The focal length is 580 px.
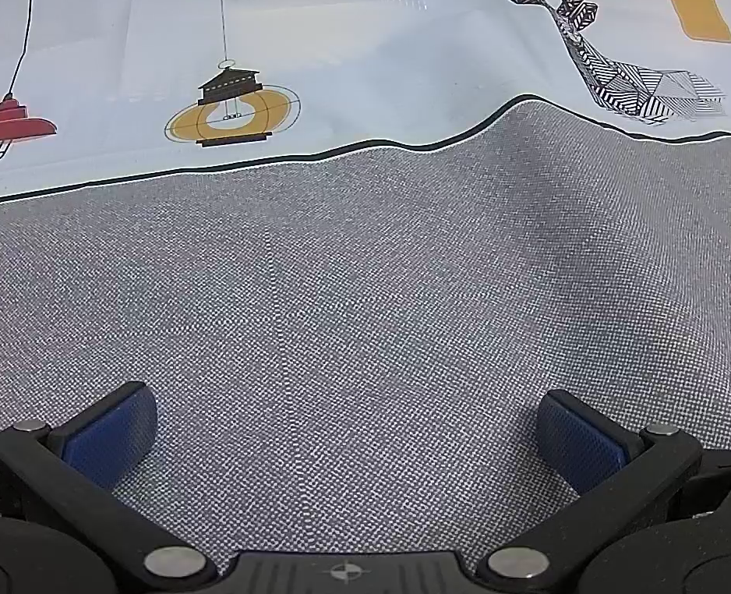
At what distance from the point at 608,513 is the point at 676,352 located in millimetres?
112

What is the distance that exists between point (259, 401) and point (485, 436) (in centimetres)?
6.2

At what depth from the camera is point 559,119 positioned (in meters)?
0.242

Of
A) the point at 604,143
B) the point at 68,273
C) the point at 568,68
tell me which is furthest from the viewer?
the point at 568,68

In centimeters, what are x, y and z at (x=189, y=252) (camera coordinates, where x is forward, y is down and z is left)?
(20.2, -1.5, 6.3)

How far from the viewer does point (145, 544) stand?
6.1cm

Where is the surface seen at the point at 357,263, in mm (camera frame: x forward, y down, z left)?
(199, -12, 3)

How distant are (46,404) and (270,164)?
0.455 feet

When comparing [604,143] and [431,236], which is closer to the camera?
[431,236]

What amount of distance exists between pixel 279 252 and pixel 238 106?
11.9 centimetres

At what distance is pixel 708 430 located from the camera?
0.459ft

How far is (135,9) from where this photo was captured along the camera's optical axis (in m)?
0.330

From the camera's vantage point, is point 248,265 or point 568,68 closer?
point 248,265

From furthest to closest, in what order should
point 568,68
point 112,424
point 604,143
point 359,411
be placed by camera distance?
point 568,68 > point 604,143 > point 359,411 > point 112,424

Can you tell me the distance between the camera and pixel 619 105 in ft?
1.021

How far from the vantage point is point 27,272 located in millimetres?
192

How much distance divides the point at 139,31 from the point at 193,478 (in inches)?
11.83

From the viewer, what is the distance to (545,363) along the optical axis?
16.6cm

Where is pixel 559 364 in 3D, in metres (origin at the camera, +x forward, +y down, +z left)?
(0.165, 0.020, -0.057)

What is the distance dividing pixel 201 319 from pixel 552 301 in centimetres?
11.2

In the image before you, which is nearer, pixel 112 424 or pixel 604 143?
pixel 112 424

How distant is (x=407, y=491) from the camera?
0.138m

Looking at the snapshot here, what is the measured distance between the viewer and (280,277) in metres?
0.193
